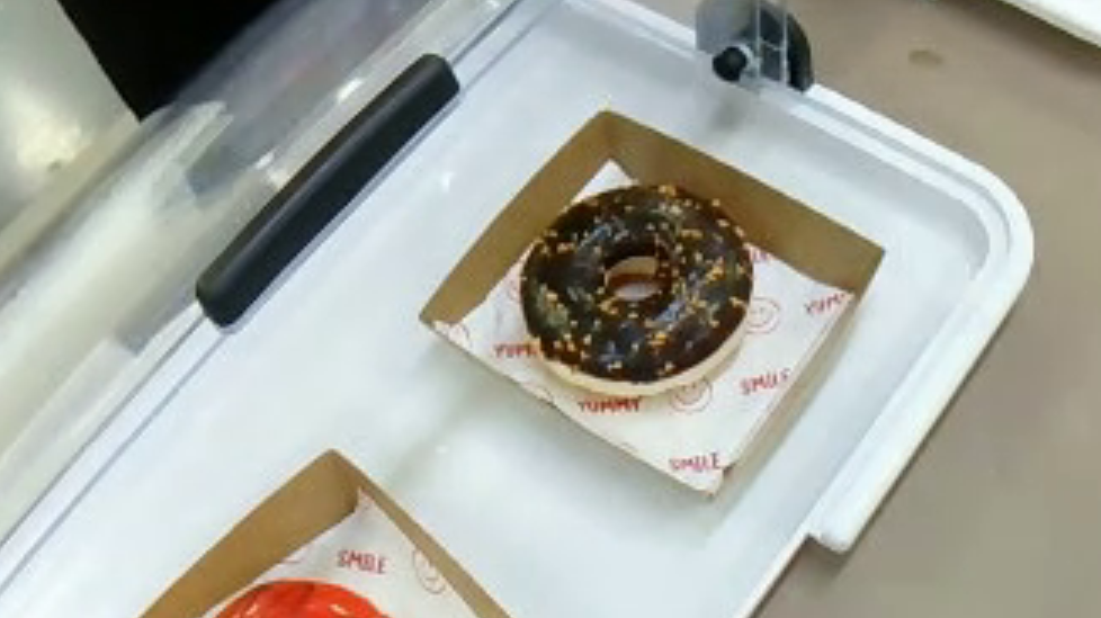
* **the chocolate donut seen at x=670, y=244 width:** 0.09 m
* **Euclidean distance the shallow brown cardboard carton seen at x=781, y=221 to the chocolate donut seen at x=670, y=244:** 0.05 m
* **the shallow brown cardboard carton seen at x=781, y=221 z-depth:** 0.50 m
